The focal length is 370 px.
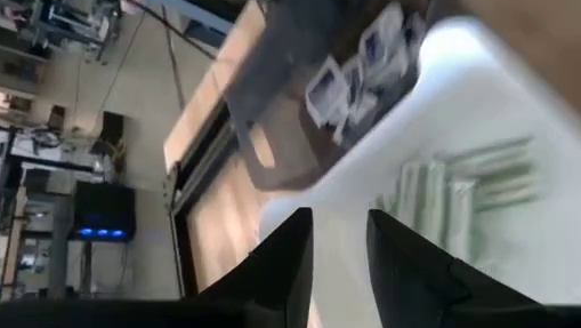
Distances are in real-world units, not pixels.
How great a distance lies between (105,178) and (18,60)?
1.792 metres

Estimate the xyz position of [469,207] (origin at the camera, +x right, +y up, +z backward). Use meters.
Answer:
(0.107, -0.026, -0.215)

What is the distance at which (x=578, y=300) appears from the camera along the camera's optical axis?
168 millimetres

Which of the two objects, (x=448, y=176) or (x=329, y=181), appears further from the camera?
(x=329, y=181)

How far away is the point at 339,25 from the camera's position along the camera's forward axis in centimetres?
34.6

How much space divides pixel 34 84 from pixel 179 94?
2.413 m

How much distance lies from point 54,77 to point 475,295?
5127 mm

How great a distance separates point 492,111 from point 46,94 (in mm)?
4960

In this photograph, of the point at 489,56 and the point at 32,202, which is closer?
the point at 489,56

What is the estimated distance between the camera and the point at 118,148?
150.06 inches

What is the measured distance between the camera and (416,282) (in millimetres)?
69

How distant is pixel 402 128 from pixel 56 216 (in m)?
3.460

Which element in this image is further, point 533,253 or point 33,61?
point 33,61

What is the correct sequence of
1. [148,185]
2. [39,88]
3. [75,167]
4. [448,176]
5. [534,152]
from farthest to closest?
[39,88] → [75,167] → [148,185] → [448,176] → [534,152]

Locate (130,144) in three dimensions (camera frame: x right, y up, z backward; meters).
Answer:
(-1.491, 0.181, -3.549)

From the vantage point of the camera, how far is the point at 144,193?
303.4cm

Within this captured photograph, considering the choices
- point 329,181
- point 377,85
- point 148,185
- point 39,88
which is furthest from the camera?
point 39,88

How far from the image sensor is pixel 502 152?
0.210 meters

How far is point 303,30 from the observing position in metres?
0.368

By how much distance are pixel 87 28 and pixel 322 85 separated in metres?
4.711

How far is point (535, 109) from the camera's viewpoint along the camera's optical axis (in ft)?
0.660

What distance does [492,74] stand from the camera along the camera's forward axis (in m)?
0.223

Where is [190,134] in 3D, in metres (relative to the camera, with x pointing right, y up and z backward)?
(-0.156, 0.046, -0.589)
